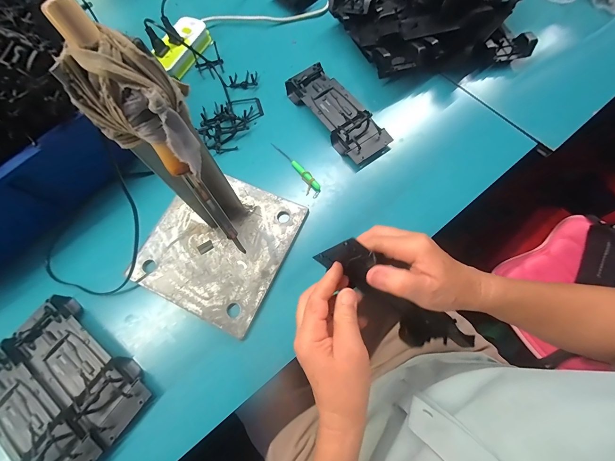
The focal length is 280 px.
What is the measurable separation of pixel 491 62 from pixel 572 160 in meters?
0.652

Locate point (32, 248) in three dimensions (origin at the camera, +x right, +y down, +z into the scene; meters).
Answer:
(-0.390, 0.025, 0.391)

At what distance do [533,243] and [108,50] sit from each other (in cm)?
84.7

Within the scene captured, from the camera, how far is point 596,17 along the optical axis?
53.1 cm

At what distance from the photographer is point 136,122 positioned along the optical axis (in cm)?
19.0

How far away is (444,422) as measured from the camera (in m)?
0.243

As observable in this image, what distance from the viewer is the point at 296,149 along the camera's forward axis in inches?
17.44

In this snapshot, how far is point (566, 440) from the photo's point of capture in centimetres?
18.3

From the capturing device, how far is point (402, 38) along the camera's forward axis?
0.437 metres

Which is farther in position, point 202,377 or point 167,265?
point 167,265

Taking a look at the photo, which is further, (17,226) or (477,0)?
(477,0)

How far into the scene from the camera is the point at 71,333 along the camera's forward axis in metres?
0.345

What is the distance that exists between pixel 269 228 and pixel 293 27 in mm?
409

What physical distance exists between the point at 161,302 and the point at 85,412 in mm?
133

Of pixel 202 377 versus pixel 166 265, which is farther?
pixel 166 265

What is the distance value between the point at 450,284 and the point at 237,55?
0.532 metres

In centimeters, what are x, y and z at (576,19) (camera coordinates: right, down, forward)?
(52.3, -41.1, 53.7)

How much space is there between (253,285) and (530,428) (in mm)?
294

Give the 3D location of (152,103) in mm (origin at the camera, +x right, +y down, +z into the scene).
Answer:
(-103, -84, 182)

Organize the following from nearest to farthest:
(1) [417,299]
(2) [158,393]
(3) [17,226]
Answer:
(1) [417,299]
(2) [158,393]
(3) [17,226]

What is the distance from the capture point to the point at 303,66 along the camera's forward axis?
0.494m

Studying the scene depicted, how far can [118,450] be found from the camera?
0.319m

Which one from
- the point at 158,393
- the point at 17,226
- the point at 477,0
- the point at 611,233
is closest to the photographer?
the point at 158,393
